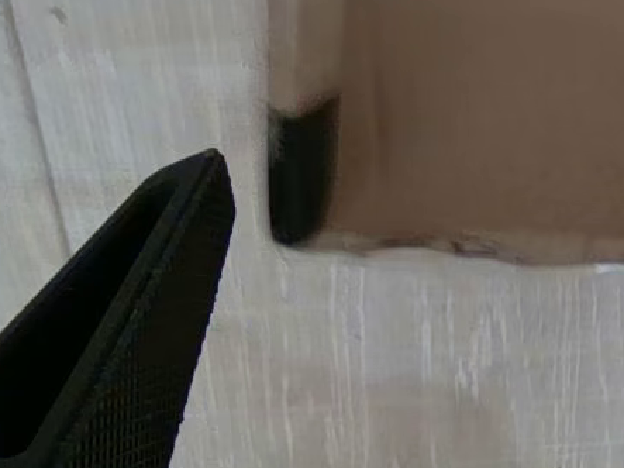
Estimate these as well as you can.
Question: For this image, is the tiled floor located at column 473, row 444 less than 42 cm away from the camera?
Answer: Yes.

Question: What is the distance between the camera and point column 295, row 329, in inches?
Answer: Approx. 10.2 in.

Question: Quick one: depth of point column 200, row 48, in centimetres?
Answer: Approx. 21.4 cm.

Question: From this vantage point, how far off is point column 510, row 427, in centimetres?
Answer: Approx. 28.3 cm.

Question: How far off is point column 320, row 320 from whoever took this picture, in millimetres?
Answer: Approx. 257 mm.

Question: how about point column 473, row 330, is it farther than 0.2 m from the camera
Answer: Yes.

